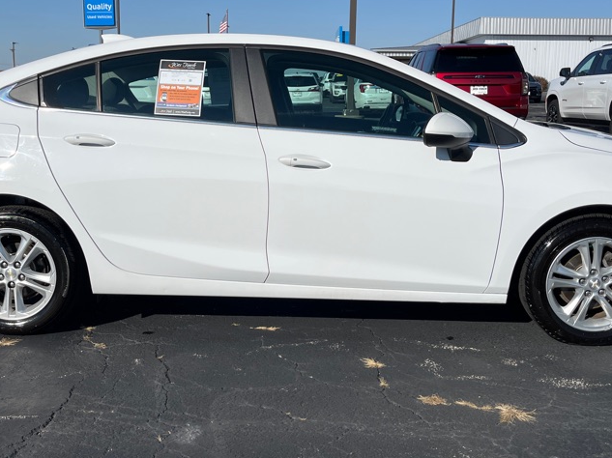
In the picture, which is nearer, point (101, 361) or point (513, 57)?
point (101, 361)

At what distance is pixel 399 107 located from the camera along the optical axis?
4184 mm

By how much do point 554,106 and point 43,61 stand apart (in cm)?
1476

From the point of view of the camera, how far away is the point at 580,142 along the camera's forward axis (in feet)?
14.2

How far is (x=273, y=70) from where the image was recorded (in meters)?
4.26

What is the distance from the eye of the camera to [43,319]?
4.29m

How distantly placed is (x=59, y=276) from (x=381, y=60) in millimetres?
2094

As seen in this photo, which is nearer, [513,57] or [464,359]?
[464,359]

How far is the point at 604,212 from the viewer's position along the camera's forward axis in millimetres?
4219

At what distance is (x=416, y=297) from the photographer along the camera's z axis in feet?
13.9

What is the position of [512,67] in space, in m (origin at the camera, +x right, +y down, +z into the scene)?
(3.47, -2.72, 13.24)

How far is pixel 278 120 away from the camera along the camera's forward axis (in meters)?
4.16

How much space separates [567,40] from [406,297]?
6143cm

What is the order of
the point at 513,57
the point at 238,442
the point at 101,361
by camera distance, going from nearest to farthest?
the point at 238,442 → the point at 101,361 → the point at 513,57

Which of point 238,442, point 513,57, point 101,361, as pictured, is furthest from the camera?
point 513,57

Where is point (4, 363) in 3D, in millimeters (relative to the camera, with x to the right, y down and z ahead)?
(-1518, 678, 4004)

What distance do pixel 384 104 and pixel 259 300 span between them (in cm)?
165

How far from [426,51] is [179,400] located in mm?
11531

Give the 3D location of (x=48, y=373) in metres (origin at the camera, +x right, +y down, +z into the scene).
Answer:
(-1.26, 0.70, 3.89)

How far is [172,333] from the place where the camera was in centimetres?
447

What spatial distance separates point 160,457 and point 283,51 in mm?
2256

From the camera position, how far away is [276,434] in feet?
10.7
